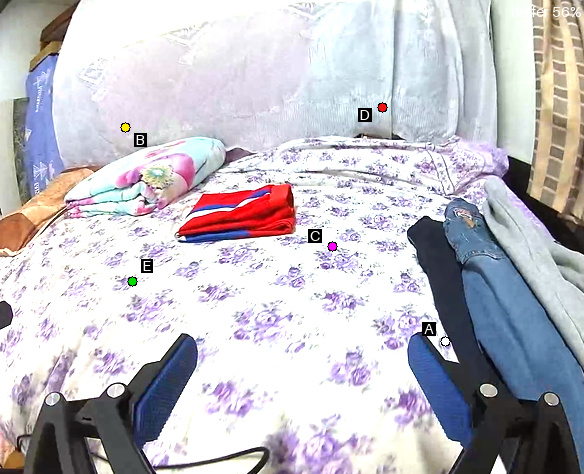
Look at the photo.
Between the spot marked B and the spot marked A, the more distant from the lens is the spot marked B.
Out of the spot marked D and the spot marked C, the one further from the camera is the spot marked D.
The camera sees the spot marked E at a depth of 12.9 in.
